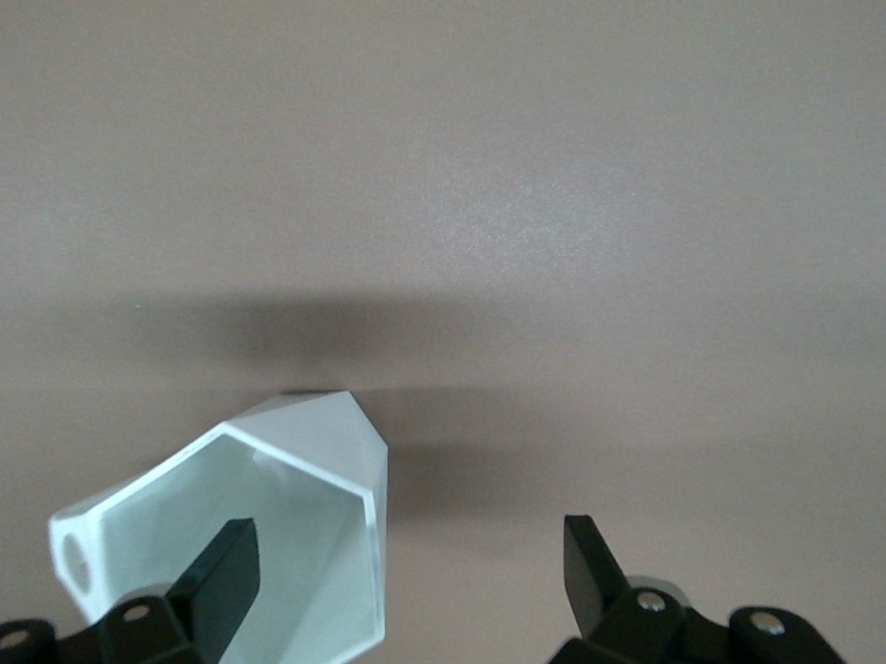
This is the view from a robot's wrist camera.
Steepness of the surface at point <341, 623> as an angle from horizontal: 80°
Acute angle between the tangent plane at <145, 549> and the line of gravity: 4°
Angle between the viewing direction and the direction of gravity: 7°
